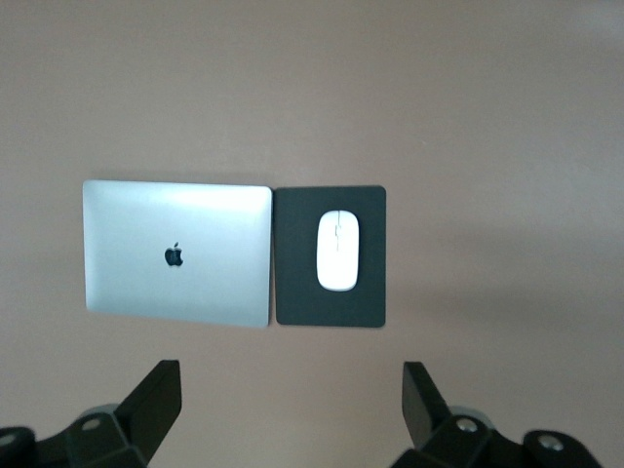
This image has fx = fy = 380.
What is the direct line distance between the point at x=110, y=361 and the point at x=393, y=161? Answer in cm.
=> About 54.8 cm apart.
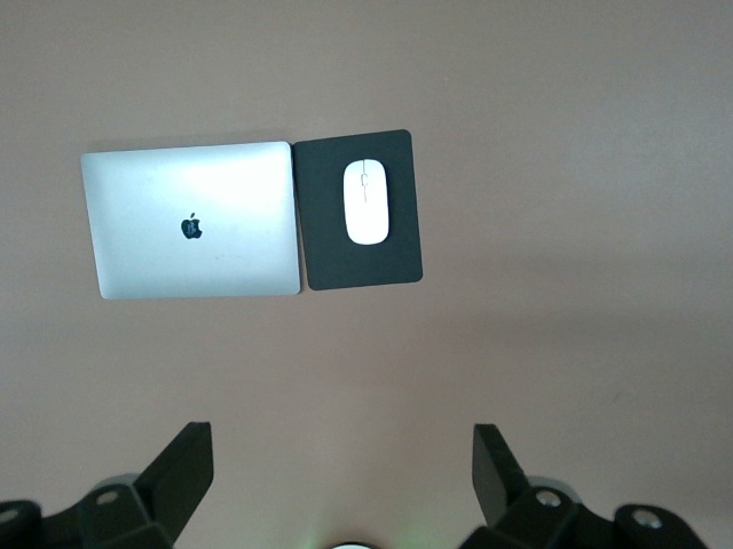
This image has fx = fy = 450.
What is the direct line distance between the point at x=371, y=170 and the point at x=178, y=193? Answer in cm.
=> About 27.2 cm apart.
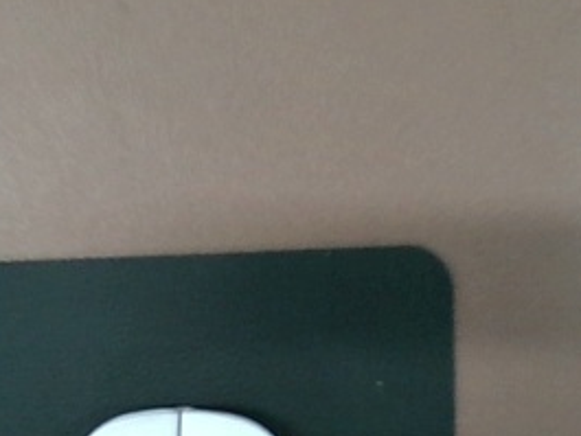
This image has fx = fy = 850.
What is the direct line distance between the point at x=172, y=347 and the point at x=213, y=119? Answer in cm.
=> About 5.4 cm apart.
